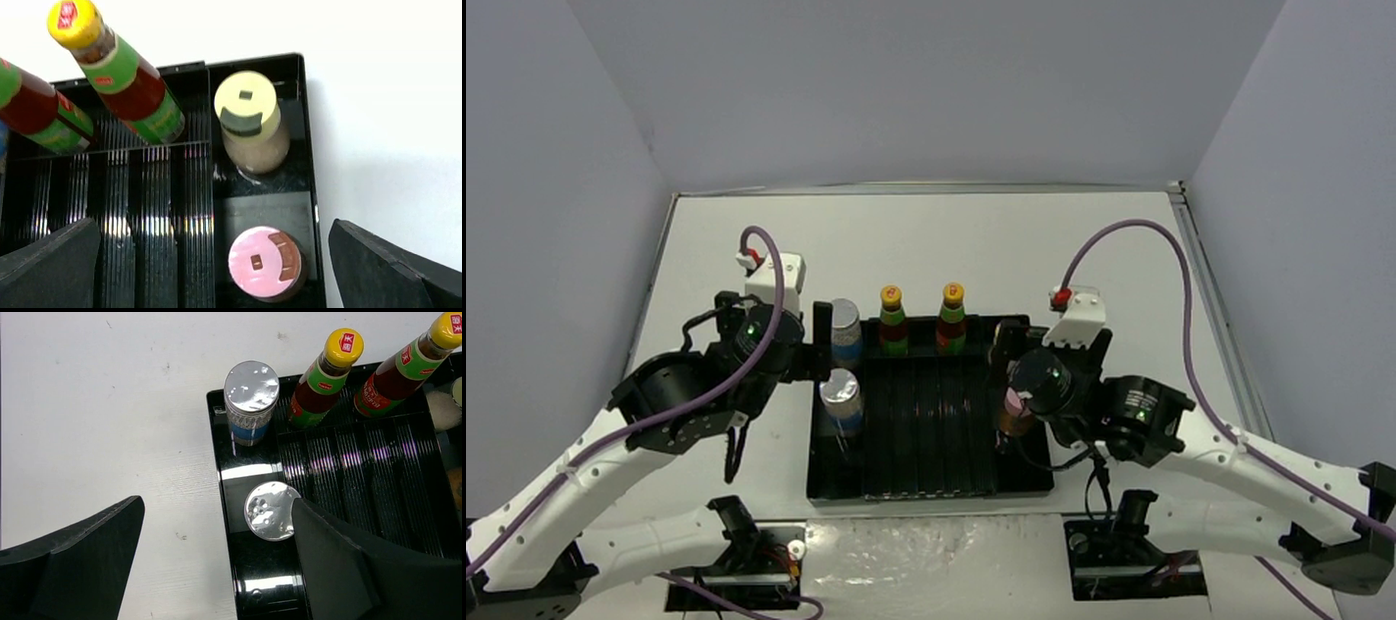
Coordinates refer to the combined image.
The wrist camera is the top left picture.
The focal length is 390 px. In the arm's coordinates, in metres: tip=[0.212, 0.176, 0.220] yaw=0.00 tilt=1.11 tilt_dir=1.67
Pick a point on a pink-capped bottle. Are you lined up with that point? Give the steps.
Pink-capped bottle: pixel (264, 264)
Where the gripper would land if lowered vertically: (247, 246)
Gap right in the image ≈ 0.011 m
Gap up in the image ≈ -0.012 m
Image right, in the arm's axes = (cos(yaw), sin(yaw)) = (cos(0.00), sin(0.00)) = (1.000, 0.000)
Image up, in the arm's axes = (-sin(yaw), cos(yaw)) = (0.000, 1.000)
Move = gap right · image right + gap up · image up = 0.011 · (1.000, 0.000) + (-0.012) · (0.000, 1.000) = (0.011, -0.012) m
Target = tip + move = (0.212, 0.176) + (0.011, -0.012) = (0.223, 0.164) m
Distance to move = √(0.011² + (-0.012)²) = 0.016 m
Lined up (within 0.02 m)? 0.016 < 0.02, so yes
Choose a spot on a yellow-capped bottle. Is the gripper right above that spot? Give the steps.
Yellow-capped bottle: pixel (249, 127)
Where the gripper would land if lowered vertically: (247, 246)
Gap right in the image ≈ 0.003 m
Gap up in the image ≈ 0.086 m
Image right, in the arm's axes = (cos(yaw), sin(yaw)) = (cos(0.00), sin(0.00)) = (1.000, 0.000)
Image up, in the arm's axes = (-sin(yaw), cos(yaw)) = (0.000, 1.000)
Move = gap right · image right + gap up · image up = 0.003 · (1.000, 0.000) + 0.086 · (0.000, 1.000) = (0.003, 0.086) m
Target = tip + move = (0.212, 0.176) + (0.003, 0.086) = (0.215, 0.262) m
Distance to move = √(0.003² + 0.086²) = 0.086 m
Lined up (within 0.02 m)? 0.086 ≥ 0.02, so no
